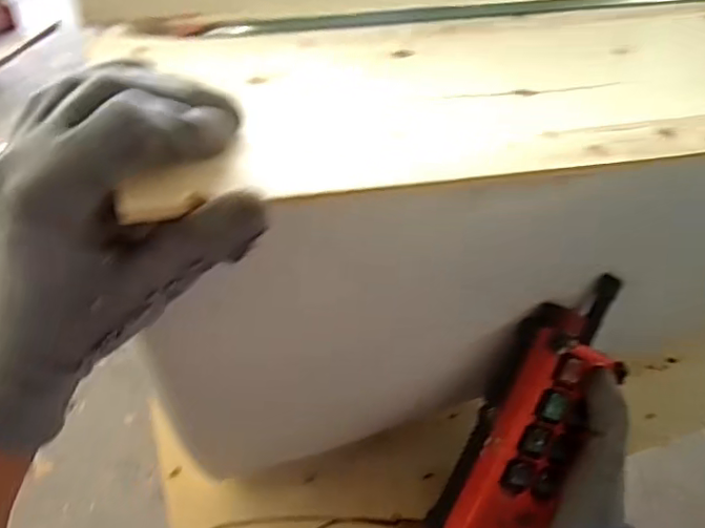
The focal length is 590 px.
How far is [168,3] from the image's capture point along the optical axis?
1.270ft

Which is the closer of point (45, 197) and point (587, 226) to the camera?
point (45, 197)

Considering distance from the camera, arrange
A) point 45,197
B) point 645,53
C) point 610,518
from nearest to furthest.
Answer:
point 45,197 < point 610,518 < point 645,53

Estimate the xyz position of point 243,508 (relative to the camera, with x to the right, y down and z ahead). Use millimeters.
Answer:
(-75, 169, 406)

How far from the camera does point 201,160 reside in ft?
0.759

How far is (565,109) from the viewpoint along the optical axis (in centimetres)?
32.6

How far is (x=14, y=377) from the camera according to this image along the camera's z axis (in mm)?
238

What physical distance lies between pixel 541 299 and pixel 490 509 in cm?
13.8

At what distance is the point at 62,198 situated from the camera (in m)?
0.206

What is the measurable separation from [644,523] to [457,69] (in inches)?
64.64

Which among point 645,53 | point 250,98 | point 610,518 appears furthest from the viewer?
point 645,53

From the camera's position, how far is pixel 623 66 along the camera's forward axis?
37.3cm

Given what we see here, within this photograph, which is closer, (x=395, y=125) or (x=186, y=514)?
(x=395, y=125)

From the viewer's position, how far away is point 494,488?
0.360 meters

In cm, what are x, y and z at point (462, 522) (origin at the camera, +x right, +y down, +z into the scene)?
(7.0, 16.4, 36.5)

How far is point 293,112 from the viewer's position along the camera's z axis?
300mm

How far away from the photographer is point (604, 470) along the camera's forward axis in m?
0.350

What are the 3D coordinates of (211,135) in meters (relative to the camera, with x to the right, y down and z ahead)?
(-0.054, -0.049, 0.236)

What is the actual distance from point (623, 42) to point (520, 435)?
0.271 meters

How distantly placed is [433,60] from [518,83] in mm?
54

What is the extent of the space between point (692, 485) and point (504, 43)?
1.692 m

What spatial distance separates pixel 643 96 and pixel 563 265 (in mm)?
111

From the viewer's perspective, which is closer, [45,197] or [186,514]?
[45,197]
